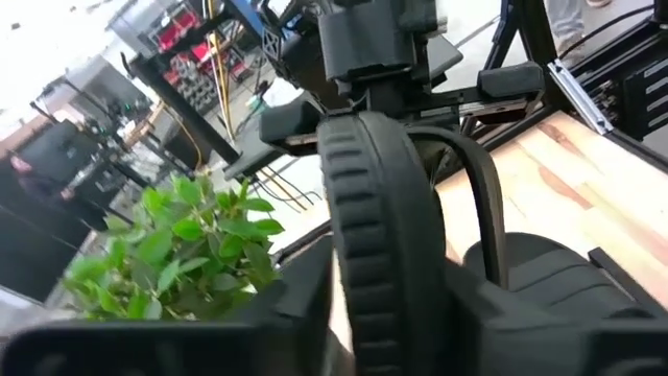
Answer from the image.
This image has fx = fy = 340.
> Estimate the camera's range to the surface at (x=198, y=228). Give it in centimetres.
33.3 centimetres
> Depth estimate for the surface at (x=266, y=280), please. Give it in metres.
0.373 metres
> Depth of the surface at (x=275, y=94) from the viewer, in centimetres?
116.8 centimetres
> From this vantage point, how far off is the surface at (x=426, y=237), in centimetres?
7.0 centimetres
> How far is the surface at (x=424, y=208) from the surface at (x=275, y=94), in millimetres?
1171 millimetres
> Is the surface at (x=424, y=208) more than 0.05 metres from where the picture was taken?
yes
